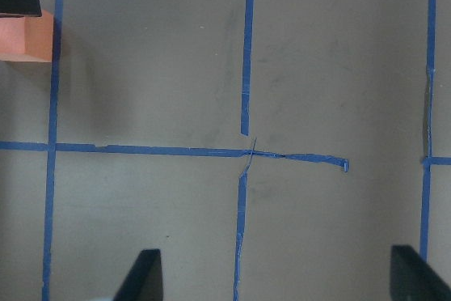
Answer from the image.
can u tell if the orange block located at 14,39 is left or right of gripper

I'm going with left.

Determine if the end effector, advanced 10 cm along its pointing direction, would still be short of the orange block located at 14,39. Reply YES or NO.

YES

